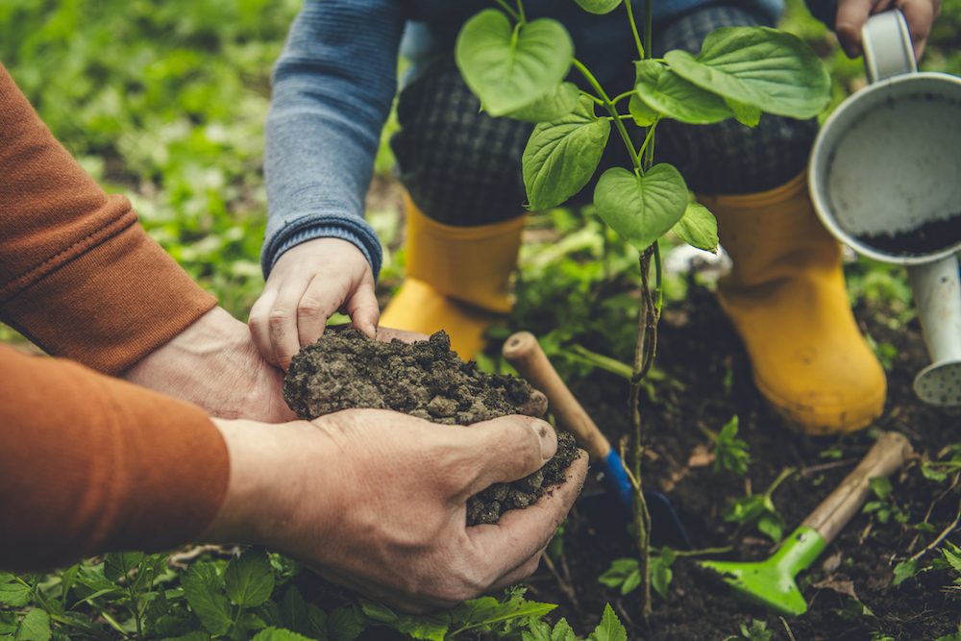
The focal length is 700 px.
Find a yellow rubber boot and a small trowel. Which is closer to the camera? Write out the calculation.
Yellow rubber boot: at (797, 310), depth ≈ 55.5 cm
Small trowel: at (594, 445), depth ≈ 42.8 cm
Compare the depths: 42.8 < 55.5
Closer to the camera: small trowel
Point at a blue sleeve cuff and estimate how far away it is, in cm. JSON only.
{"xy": [325, 231], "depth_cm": 44.1}
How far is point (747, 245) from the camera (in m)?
0.542
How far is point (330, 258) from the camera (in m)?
0.426
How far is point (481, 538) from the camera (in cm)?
34.3
